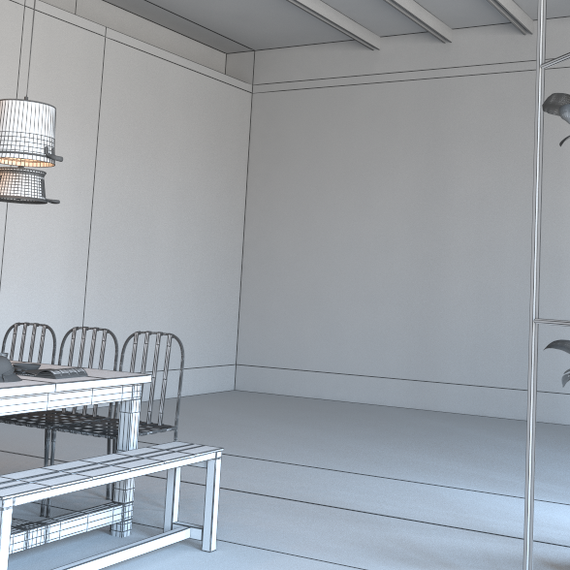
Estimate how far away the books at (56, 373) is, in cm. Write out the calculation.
Edges: (17, 373), (84, 368)
Real size ≈ 32.4 cm
Size in pixels = √((84 - 17)² + (373 - 368)²) = 67 px
Focal length ≈ 860 px
Depth = focal length · real size / size in pixels = 860 · 32.4 / 67 = 415.9 cm
